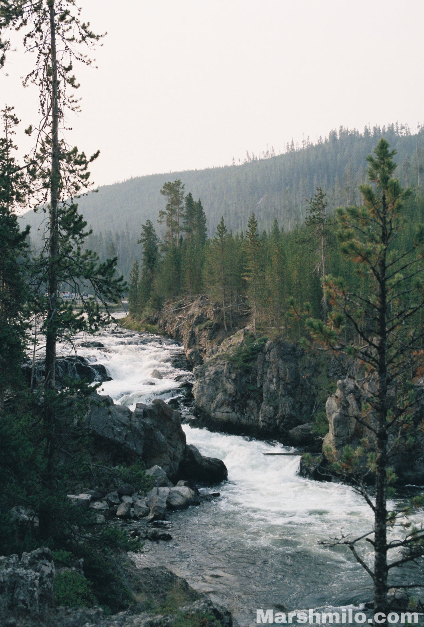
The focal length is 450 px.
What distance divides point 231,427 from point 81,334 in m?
27.5

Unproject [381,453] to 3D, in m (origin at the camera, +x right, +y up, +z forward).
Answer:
(3.31, -2.73, 8.73)

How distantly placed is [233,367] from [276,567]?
21.7m

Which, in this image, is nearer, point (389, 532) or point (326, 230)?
point (389, 532)

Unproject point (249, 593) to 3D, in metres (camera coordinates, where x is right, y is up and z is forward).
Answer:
(1.31, -9.83, 15.72)

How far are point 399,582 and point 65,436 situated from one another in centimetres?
1287

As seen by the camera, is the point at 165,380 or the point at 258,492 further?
the point at 165,380

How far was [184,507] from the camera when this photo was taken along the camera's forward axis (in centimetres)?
2286

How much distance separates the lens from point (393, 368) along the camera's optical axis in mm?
9297

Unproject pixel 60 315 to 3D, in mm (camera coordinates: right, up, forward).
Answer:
(-4260, -51, 12602)

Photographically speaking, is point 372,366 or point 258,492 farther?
point 258,492

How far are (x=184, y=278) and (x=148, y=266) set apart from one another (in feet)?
45.6

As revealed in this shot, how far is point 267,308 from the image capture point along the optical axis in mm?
44625

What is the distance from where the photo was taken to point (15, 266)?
12867mm

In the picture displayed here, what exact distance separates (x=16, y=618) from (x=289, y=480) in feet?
68.5

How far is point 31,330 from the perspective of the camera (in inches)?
533

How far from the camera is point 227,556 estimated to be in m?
18.3

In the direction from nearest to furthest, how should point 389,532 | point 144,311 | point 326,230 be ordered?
point 389,532, point 326,230, point 144,311

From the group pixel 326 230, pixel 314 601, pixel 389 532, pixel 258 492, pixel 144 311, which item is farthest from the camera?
pixel 144 311

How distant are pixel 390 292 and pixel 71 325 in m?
8.50

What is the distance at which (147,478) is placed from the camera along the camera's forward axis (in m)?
13.6

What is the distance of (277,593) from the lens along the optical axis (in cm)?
1575

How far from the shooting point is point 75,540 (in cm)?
1280
